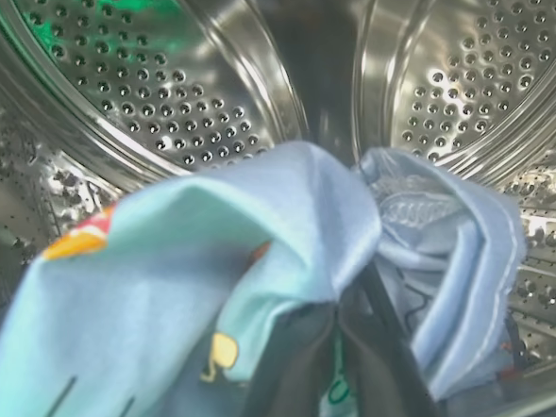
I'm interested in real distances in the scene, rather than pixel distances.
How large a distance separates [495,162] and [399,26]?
156 millimetres

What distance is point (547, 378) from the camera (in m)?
0.178

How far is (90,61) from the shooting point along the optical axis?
1.334 feet

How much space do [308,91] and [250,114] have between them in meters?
0.061

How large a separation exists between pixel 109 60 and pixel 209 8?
102 mm

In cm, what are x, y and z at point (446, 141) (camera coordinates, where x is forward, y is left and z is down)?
(40.9, -15.5, -6.2)

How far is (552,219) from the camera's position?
12.97 inches

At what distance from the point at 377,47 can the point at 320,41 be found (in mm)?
45

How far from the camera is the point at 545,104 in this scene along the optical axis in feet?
1.213

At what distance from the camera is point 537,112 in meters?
0.374

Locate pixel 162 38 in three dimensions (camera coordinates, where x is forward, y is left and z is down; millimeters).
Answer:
(392, 95, -142)

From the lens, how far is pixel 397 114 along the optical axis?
395 mm

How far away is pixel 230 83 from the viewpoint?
40.6 cm

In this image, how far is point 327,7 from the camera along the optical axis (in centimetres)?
33.5

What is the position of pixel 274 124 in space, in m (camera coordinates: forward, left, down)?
(0.416, 0.003, -0.076)

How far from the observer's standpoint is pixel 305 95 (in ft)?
1.276

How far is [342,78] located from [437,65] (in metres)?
0.084

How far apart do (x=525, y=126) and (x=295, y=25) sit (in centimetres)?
22.0
